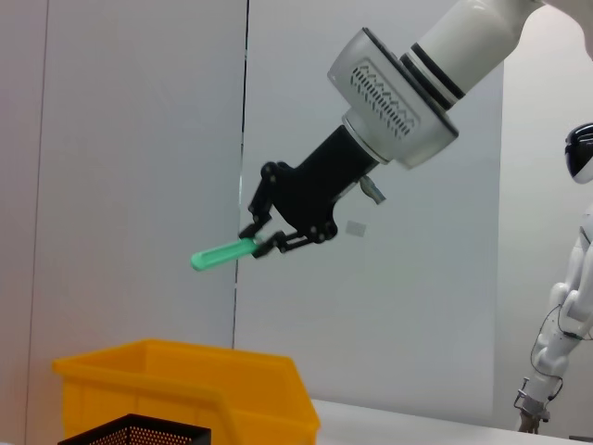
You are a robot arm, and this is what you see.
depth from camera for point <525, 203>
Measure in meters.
The camera sees point <525, 203> at a depth of 2.386 meters.
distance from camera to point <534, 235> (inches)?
Relative to the camera, point <534, 235> sits at a depth of 93.2 inches.
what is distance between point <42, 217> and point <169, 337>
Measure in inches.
Taking depth into account, point <42, 217> and point <169, 337> are 10.4 inches apart.
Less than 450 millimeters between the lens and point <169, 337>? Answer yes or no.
no
